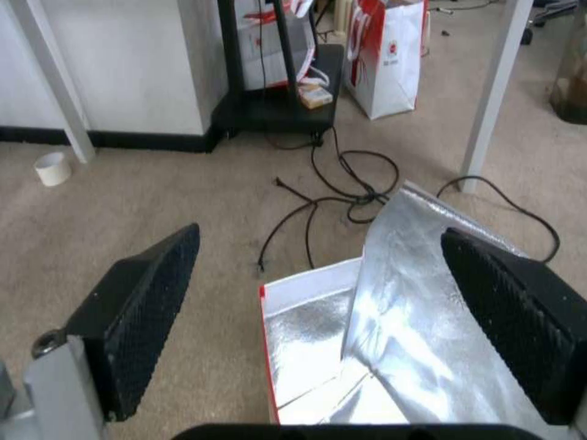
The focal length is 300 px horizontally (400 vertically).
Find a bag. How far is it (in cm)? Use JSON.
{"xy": [384, 37], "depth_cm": 95.9}
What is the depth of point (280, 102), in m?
1.039
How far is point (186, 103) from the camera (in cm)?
93.5
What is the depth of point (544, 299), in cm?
7.7
